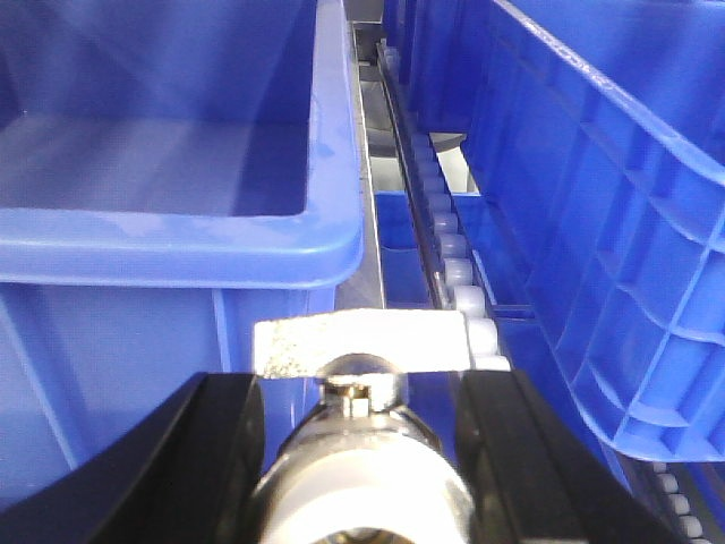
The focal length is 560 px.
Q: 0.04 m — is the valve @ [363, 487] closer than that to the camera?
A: no
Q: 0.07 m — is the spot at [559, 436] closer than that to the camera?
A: no
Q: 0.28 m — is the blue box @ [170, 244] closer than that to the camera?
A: yes
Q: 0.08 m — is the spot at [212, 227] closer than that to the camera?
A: no
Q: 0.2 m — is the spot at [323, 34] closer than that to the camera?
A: no
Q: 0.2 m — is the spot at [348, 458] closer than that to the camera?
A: yes
